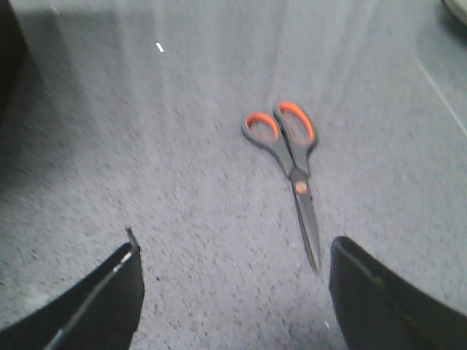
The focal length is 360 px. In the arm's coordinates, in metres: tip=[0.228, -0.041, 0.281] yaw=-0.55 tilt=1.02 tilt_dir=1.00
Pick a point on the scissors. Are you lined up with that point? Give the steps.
Scissors: at (287, 168)
Going straight down, the gripper lands: below the image
Offset right in the image: about 0.059 m
Offset up in the image: about 0.166 m
Image right, in the arm's axes = (cos(yaw), sin(yaw)) = (cos(-0.55), sin(-0.55)) = (0.853, -0.523)
Image up, in the arm's axes = (-sin(yaw), cos(yaw)) = (0.523, 0.853)
Move = offset right * image right + offset up * image up = 0.059 * (0.853, -0.523) + 0.166 * (0.523, 0.853) = (0.137, 0.111) m
New position = tip + move = (0.228, -0.041) + (0.137, 0.111) = (0.365, 0.070) m
Distance to move = sqrt(0.137^2 + 0.111^2) = 0.176 m
Lined up (within 0.02 m)? 0.176 >= 0.02, so no
